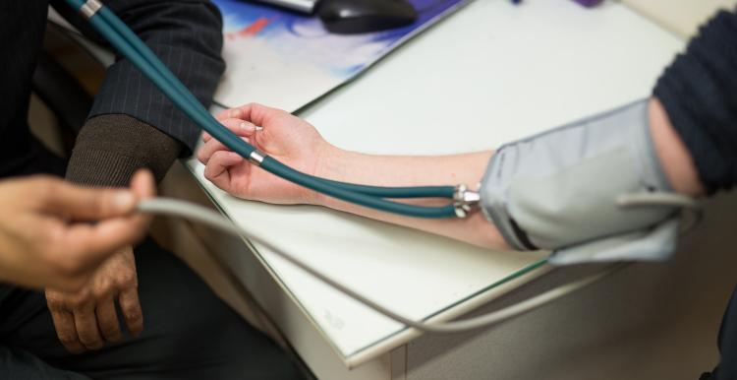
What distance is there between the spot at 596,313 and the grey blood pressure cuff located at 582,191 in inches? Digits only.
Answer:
12.2
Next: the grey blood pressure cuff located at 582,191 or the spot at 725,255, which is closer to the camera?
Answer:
grey blood pressure cuff located at 582,191
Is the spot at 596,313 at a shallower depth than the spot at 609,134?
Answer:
No.
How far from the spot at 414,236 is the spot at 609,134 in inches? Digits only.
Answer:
8.6
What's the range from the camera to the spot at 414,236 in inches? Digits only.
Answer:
40.1
